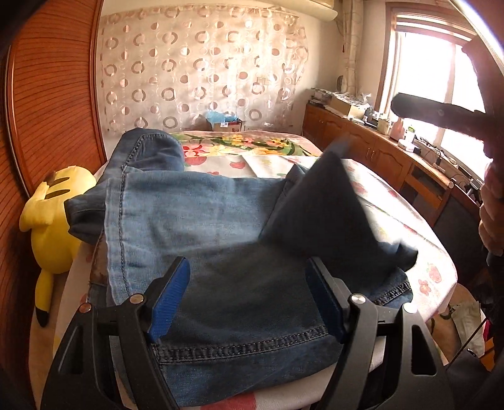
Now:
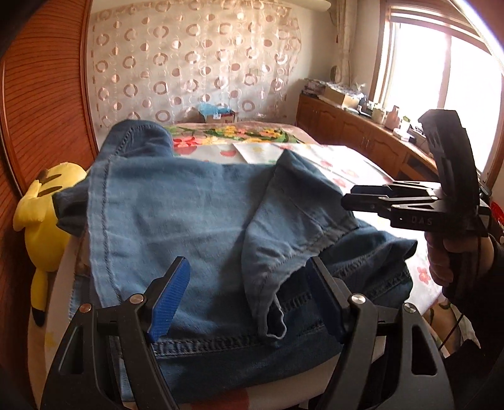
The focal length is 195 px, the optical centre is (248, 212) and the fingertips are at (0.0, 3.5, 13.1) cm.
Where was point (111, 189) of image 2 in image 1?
[127, 201]
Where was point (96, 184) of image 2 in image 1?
[113, 195]
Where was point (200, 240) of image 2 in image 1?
[212, 253]
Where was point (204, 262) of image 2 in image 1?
[216, 274]
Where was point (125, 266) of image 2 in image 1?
[140, 276]
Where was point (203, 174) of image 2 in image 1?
[215, 188]
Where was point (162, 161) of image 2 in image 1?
[177, 176]
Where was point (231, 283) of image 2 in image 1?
[241, 294]
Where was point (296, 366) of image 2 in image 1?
[302, 370]
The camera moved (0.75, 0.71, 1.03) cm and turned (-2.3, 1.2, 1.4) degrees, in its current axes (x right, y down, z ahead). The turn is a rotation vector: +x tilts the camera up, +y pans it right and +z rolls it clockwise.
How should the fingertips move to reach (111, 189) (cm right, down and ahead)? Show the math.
Match in image 1: (127, 201)
Lens distortion: too large to triangulate
Estimated depth ≈ 14.6 cm
Right of the camera ≈ -12.6 cm
Down from the camera ≈ -2.1 cm
Offset = (right, down, depth) − fingertips = (-12.6, -2.1, 14.6) − (0.0, 3.5, 13.1) = (-12.6, -5.6, 1.5) cm
If I closed now, would that point be between the fingertips? no
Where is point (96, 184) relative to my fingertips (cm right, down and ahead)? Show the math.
Match in image 1: (113, 195)
Lens distortion: too large to triangulate
Estimated depth ≈ 13.2 cm
Right of the camera ≈ -13.4 cm
Down from the camera ≈ -2.5 cm
Offset = (right, down, depth) − fingertips = (-13.4, -2.5, 13.2) − (0.0, 3.5, 13.1) = (-13.4, -6.0, 0.1) cm
If I closed now, would that point be between the fingertips? no
